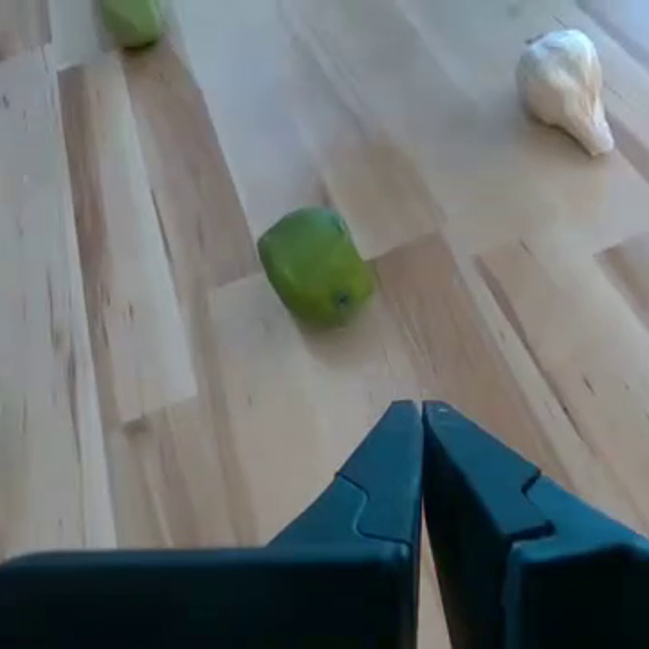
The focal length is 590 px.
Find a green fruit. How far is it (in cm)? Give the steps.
Position in the image: (319, 276)
Opposite edges: (287, 215), (344, 321)
Apparent size = sqrt((344 - 287)^2 + (321 - 215)^2) = 120 px
Real size: about 5.0 cm
Distance = focal length * real size / apparent size = 590 * 5.0 / 120 = 24.6 cm
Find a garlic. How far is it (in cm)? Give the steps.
Position in the image: (561, 71)
Opposite edges: (523, 101), (601, 89)
Apparent size = sqrt((601 - 523)^2 + (101 - 89)^2) = 79 px
Real size: about 3.6 cm
Distance = focal length * real size / apparent size = 590 * 3.6 / 79 = 26.9 cm
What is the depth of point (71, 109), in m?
0.37
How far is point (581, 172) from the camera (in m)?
0.28
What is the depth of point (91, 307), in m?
0.28
